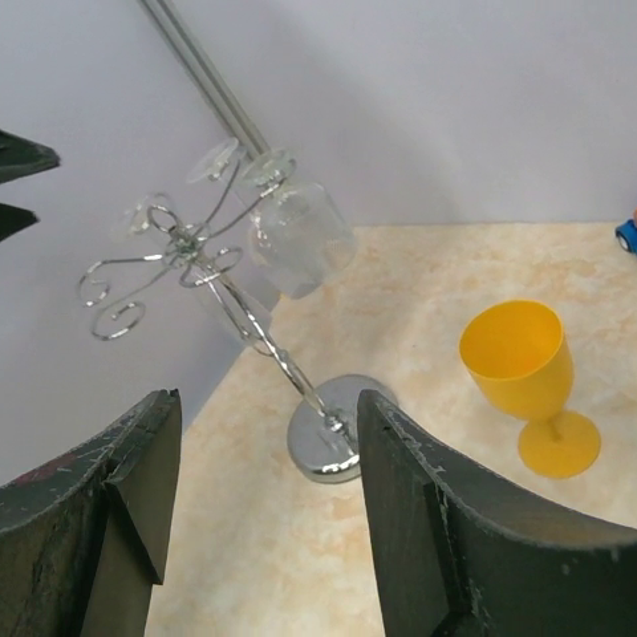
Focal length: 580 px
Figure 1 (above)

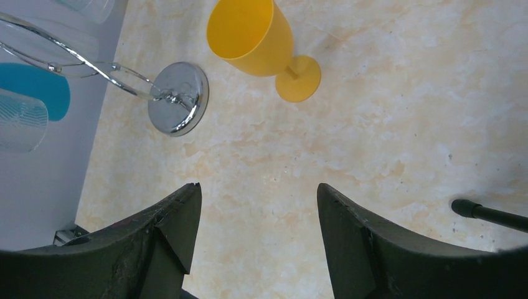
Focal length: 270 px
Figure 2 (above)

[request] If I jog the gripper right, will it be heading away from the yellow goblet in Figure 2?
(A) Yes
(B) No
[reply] (A)
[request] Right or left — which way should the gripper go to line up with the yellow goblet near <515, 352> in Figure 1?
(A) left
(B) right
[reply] (B)
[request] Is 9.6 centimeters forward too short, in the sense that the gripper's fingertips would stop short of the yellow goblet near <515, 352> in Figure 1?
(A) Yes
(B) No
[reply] (A)
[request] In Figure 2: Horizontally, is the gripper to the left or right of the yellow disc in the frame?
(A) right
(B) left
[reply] (B)
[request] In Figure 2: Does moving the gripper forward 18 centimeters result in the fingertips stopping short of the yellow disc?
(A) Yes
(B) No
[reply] (A)
